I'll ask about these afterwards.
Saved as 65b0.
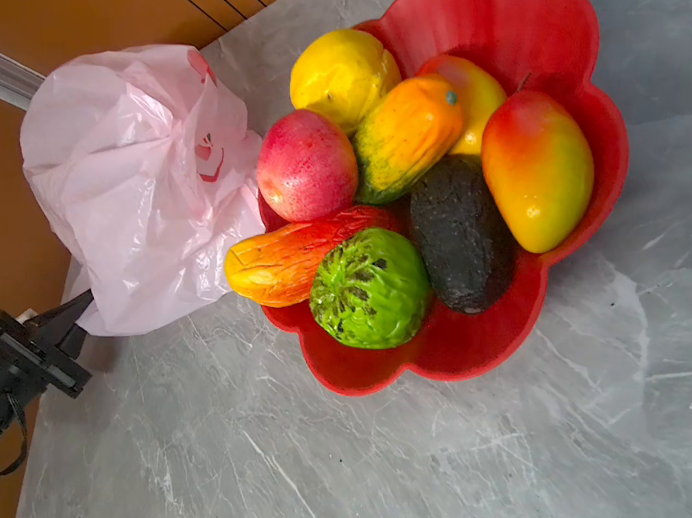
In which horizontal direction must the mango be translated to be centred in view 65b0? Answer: left
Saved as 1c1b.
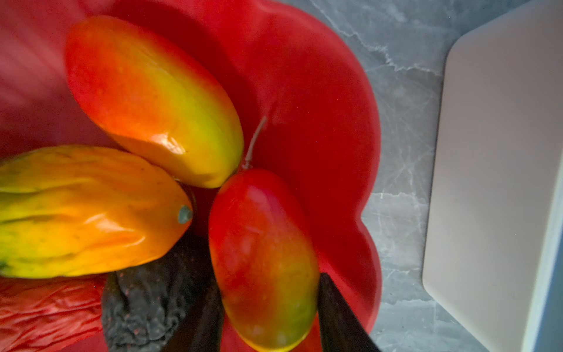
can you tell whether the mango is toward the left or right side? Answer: left
